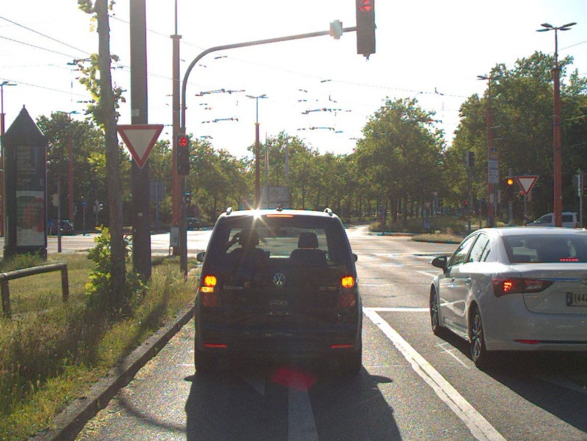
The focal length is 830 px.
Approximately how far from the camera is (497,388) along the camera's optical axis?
783 centimetres

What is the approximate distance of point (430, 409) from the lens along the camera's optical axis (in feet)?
22.7

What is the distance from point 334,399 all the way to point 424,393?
2.79ft

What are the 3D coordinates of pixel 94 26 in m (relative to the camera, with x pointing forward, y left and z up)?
(12.31, 2.96, 2.74)

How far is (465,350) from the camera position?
394 inches

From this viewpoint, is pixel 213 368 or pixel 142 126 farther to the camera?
pixel 142 126

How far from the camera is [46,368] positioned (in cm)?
748

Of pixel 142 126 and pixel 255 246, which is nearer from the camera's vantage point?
pixel 255 246

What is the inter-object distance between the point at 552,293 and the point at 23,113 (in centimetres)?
2567

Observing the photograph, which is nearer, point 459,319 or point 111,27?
point 459,319

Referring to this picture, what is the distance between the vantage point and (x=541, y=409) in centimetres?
712

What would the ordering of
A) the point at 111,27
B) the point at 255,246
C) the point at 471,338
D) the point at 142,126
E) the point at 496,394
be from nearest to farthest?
the point at 496,394 < the point at 255,246 < the point at 471,338 < the point at 111,27 < the point at 142,126

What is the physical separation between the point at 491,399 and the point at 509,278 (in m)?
1.55

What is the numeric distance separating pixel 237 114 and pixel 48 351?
25.0 metres

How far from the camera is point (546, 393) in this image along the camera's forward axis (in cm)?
766

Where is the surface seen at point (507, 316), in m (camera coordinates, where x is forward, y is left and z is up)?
(8.35, -2.15, -0.92)

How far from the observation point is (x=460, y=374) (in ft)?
27.8

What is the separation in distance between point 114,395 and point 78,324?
2765mm

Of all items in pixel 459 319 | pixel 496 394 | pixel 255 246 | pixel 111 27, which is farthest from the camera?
pixel 111 27

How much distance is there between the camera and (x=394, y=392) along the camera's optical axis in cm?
775

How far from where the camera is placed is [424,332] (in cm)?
1165

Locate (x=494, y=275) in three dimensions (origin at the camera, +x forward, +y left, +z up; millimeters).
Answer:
(8683, -2094, -546)

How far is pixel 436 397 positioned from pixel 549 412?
0.97 metres
